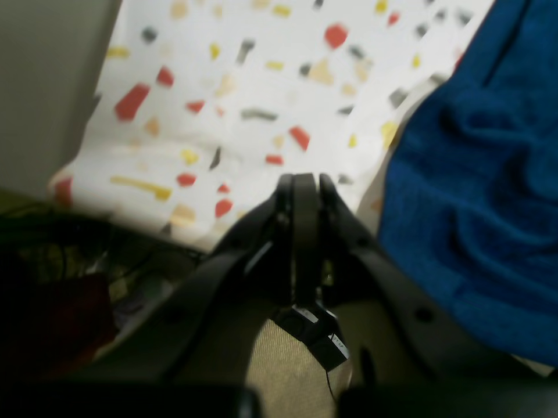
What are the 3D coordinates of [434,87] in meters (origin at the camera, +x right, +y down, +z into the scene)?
(0.085, -0.066, 0.167)

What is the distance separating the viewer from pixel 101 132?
0.538 ft

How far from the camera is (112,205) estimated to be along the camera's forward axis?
152 mm

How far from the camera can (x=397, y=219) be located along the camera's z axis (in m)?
0.160

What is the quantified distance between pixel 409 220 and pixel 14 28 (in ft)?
0.767

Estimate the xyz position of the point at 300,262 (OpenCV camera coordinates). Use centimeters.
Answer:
(0.7, 1.7, 9.8)

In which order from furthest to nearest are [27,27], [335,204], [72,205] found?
[27,27] → [72,205] → [335,204]

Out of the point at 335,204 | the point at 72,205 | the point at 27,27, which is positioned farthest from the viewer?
the point at 27,27

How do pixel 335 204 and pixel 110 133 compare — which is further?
pixel 110 133

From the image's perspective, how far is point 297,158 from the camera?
0.171 meters

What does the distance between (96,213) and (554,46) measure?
251mm

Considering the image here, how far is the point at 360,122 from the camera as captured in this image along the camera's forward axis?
0.169 meters

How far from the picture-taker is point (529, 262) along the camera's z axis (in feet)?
0.515

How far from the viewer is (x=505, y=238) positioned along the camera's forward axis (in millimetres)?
156

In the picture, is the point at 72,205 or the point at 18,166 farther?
the point at 18,166

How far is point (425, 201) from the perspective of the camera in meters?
0.159

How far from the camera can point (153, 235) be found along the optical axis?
0.155 m

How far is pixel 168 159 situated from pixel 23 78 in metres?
0.092

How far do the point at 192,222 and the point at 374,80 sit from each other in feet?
0.397

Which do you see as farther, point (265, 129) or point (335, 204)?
point (265, 129)

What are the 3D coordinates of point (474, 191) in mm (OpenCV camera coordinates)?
(104, -10, 161)

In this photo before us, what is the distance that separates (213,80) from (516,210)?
6.87 inches

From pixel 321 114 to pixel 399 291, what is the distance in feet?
0.405
